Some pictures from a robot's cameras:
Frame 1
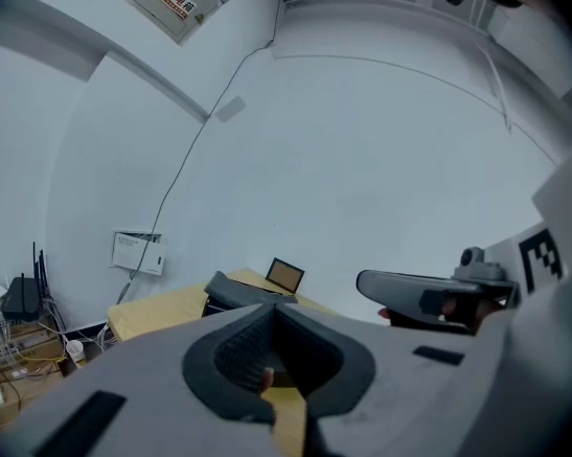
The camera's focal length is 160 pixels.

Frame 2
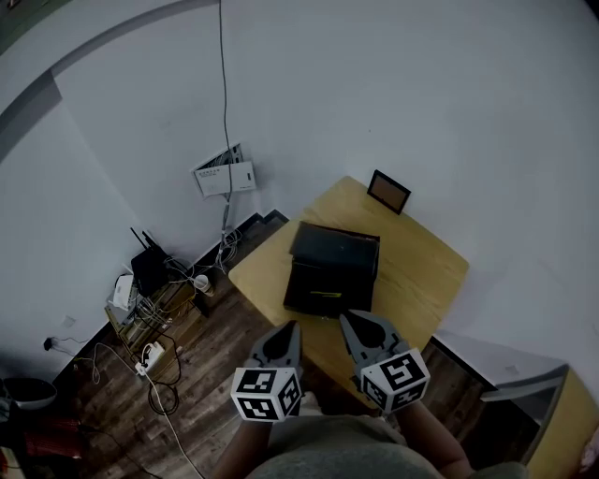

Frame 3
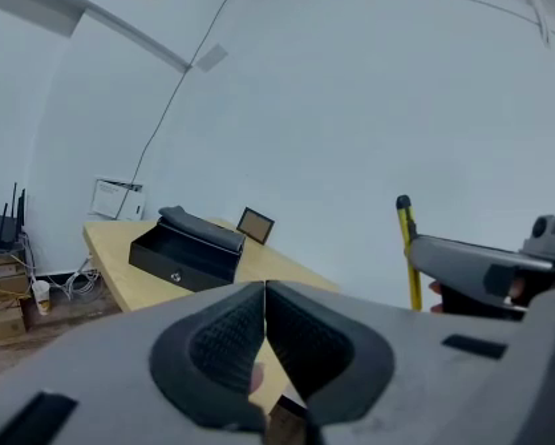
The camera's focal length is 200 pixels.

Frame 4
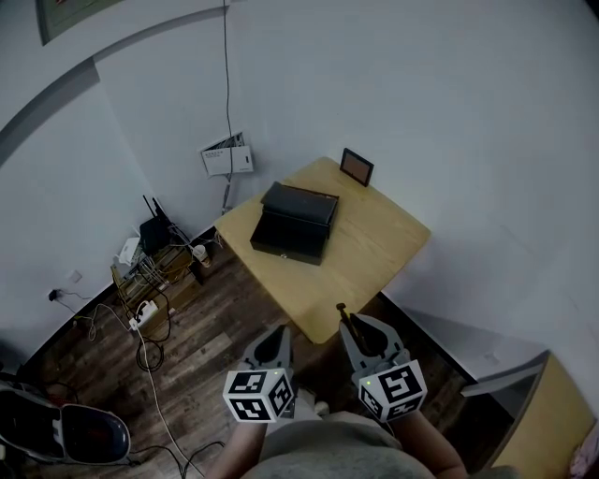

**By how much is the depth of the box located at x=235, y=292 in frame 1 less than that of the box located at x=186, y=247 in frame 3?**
156 millimetres.

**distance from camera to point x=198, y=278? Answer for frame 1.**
836 millimetres.

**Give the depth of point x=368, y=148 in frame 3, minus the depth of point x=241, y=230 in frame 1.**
-106 millimetres.

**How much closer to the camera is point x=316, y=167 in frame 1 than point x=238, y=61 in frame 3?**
170 millimetres.

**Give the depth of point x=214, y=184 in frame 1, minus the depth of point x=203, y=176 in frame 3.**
-150 millimetres.

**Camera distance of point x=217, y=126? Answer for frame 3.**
936 millimetres.

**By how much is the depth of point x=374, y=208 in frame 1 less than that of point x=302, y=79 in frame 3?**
118 millimetres.

